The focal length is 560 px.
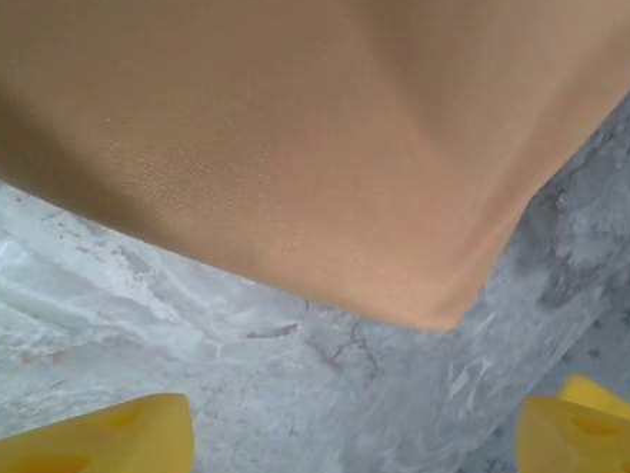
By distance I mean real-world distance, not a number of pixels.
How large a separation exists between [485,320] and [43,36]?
1.054ft

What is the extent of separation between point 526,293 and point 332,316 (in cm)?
20.5

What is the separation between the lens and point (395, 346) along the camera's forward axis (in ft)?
0.95

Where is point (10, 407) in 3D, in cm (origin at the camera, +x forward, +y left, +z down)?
(14.9, 7.8, 4.4)

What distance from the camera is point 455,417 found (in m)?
0.47

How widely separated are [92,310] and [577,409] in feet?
0.38

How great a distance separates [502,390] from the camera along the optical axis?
51.1 centimetres

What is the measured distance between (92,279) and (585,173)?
0.27 meters

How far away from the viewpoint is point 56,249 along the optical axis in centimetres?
12.6

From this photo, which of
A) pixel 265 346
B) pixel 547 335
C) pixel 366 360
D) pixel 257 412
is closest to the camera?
pixel 265 346

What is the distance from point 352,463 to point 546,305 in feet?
0.62

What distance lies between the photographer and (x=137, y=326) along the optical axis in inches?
6.27

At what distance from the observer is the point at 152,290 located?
0.15 meters

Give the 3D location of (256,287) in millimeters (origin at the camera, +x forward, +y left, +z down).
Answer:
(182, 19, 16)

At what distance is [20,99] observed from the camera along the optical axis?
91 mm

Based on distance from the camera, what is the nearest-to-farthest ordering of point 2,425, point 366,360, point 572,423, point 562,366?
point 572,423, point 2,425, point 366,360, point 562,366

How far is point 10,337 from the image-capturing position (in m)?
0.14

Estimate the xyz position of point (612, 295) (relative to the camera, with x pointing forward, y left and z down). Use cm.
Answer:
(55.5, -29.9, 5.9)

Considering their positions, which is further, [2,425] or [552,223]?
[552,223]

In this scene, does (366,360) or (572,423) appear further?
(366,360)

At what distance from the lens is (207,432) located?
8.81 inches

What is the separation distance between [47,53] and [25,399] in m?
0.10

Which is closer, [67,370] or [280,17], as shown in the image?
[280,17]
